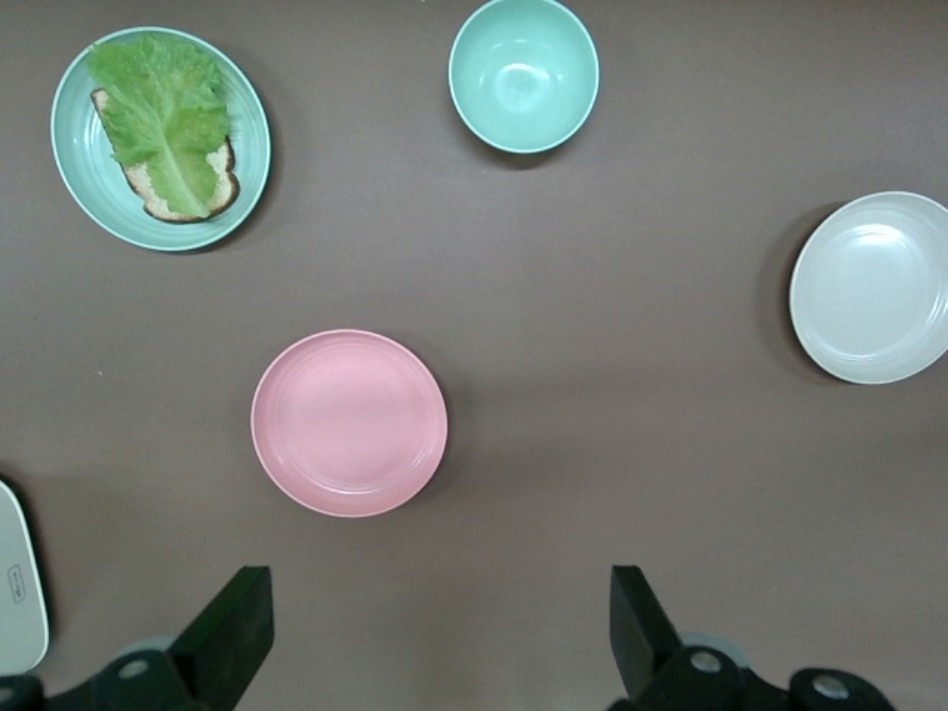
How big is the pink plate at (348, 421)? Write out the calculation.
Physical span: about 19.9 cm
Opposite edges: (251, 423), (448, 423)
Span in pixels = 448 - 251 = 197 px
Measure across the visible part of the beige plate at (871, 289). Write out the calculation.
Physical span: about 19.3 cm
Opposite edges: (868, 196), (868, 384)
Span in pixels = 384 - 196 = 188 px
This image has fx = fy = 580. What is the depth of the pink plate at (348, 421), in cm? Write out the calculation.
Depth = focal length * physical span / span in pixels = 580 * 19.9 / 197 = 58.6 cm
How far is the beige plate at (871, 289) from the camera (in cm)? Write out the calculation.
Depth = focal length * physical span / span in pixels = 580 * 19.3 / 188 = 59.5 cm
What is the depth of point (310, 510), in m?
0.621
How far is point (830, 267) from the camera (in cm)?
59.1
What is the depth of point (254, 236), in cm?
57.2
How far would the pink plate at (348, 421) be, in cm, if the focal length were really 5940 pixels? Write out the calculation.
Depth = focal length * physical span / span in pixels = 5940 * 19.9 / 197 = 600.0 cm
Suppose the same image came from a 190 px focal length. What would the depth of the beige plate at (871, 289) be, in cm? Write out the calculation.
Depth = focal length * physical span / span in pixels = 190 * 19.3 / 188 = 19.5 cm
